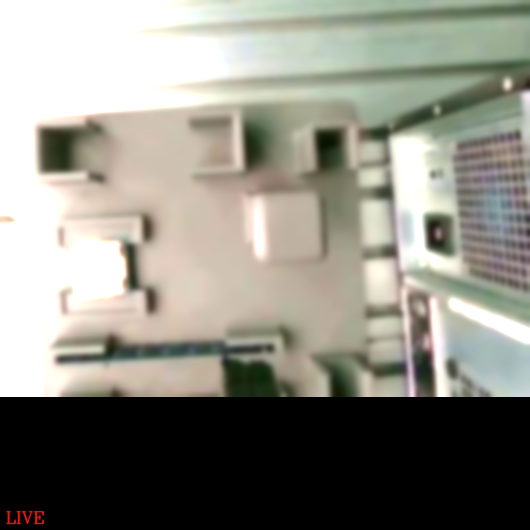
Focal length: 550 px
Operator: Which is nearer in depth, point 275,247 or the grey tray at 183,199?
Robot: point 275,247
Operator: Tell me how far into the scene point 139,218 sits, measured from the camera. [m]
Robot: 0.346
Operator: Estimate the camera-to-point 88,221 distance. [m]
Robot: 0.343
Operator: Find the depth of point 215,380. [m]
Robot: 0.362
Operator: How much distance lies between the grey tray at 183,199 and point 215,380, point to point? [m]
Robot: 0.121
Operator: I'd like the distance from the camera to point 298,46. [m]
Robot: 0.376
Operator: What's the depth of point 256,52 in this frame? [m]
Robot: 0.373
